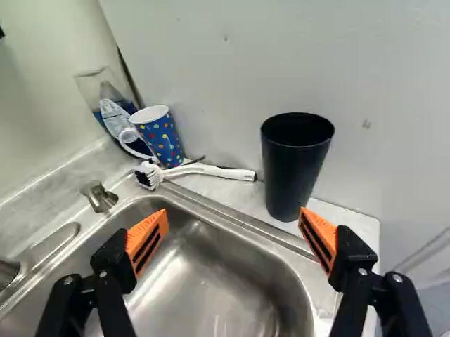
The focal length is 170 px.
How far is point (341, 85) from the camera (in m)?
0.202
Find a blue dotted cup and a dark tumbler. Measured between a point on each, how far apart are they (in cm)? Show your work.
Blue dotted cup: pixel (153, 124), depth ≈ 35.8 cm
Dark tumbler: pixel (296, 138), depth ≈ 26.0 cm
Difference across the image ≈ 27.2 cm
Depth difference = 35.8 - 26.0 = 9.8 cm
Distance = sqrt(difference across the image^2 + depth difference^2) = sqrt(27.2^2 + 9.8^2) = 28.9 cm
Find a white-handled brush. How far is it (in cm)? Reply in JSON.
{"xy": [150, 175], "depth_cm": 38.1}
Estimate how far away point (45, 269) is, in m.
0.289
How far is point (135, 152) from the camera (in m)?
0.413
